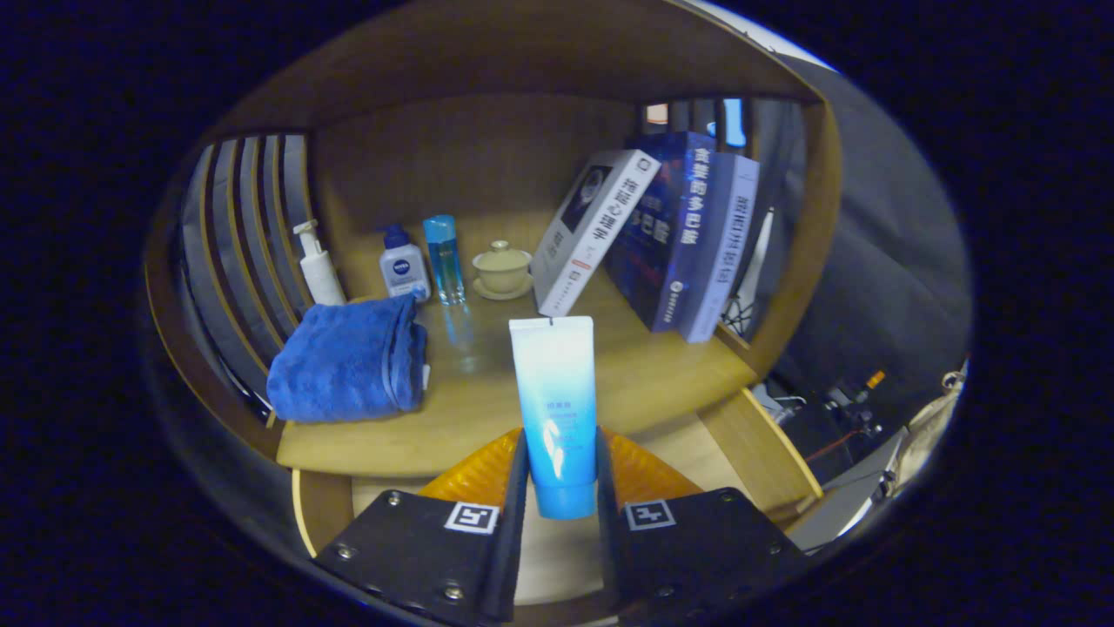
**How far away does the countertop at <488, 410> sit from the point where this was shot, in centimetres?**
24.1 cm

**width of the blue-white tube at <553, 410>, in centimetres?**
3.4 cm

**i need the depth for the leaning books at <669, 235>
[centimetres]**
27.6 cm

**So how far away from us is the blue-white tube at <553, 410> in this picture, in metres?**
0.120 m

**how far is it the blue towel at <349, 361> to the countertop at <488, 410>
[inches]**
5.5 in

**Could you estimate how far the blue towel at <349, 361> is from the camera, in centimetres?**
19.8 cm

